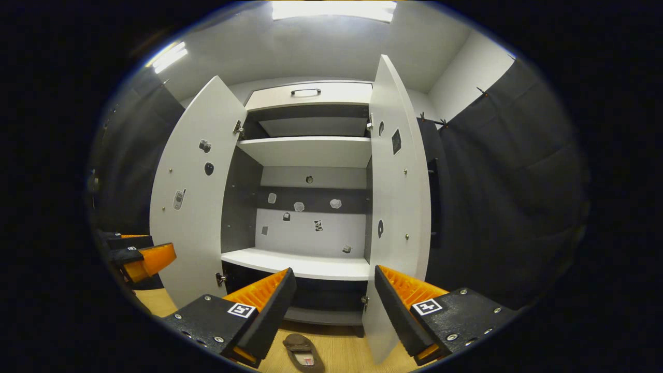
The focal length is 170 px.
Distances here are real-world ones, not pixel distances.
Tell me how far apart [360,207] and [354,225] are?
87 mm

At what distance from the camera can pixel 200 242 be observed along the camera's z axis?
305 millimetres

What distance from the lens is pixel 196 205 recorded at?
30.3 centimetres

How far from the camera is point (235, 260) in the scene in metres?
0.382

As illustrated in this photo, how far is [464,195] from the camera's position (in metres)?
0.704

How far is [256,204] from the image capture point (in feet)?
2.192

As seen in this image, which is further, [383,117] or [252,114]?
[252,114]

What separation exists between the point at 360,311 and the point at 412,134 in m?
0.582

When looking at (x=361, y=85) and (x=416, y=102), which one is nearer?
(x=361, y=85)

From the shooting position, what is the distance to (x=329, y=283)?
1.950 feet

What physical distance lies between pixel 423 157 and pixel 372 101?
36.5cm

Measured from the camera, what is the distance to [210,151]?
0.341 meters

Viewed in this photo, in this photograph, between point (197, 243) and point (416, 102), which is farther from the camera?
point (416, 102)

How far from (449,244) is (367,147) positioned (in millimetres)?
751

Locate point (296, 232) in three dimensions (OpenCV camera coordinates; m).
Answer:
(-0.151, 0.200, 0.653)

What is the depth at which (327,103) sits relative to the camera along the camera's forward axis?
0.484 metres

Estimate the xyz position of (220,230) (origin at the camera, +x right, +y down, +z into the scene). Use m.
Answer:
(-0.341, 0.138, 0.404)
